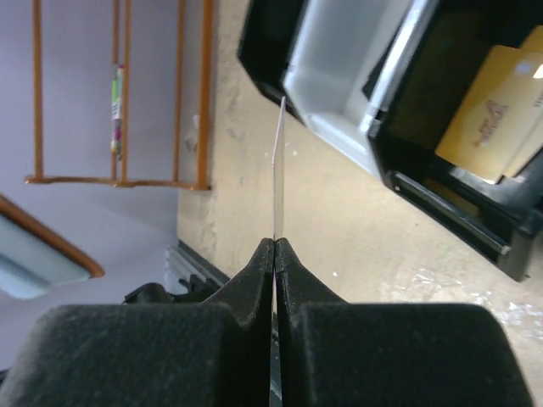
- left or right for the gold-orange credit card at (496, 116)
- right
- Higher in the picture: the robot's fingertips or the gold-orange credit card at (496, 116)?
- the gold-orange credit card at (496, 116)
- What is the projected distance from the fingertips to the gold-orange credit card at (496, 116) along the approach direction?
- 113 mm
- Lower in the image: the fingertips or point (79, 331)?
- point (79, 331)
